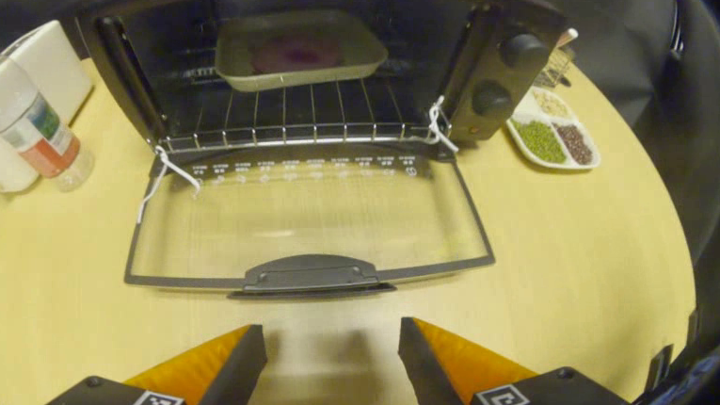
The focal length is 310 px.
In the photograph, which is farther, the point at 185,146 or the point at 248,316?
the point at 185,146

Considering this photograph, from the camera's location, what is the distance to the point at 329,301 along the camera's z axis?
225mm

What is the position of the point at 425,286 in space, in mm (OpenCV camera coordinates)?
(57, 80, 242)

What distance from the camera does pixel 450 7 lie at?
15.4cm

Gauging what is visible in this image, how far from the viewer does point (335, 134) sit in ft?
0.860

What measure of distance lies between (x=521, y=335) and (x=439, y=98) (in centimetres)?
25.6

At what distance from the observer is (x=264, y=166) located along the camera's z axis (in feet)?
0.932

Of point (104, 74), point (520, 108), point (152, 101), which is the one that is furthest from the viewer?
point (520, 108)

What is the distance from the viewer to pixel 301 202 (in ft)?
0.877

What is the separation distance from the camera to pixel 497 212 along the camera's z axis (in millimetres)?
286

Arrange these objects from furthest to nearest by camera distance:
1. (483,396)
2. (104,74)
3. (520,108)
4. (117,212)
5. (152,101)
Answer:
1. (520,108)
2. (117,212)
3. (152,101)
4. (104,74)
5. (483,396)

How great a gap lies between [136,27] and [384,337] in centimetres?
32.4

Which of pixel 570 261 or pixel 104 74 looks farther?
pixel 570 261

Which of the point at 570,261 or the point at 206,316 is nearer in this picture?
the point at 206,316

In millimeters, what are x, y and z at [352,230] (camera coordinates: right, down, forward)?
(-6, 27, 258)

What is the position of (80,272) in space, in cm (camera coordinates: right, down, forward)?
(-27.5, 8.4, 19.5)

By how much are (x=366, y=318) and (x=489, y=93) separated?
230mm

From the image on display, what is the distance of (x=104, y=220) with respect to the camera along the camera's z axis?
22.9cm

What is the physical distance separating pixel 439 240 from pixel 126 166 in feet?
1.131

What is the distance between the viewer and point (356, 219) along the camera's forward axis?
263 mm

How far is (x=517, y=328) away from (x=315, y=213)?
0.739 ft

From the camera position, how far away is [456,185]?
0.956 ft

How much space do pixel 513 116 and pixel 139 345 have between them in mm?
489
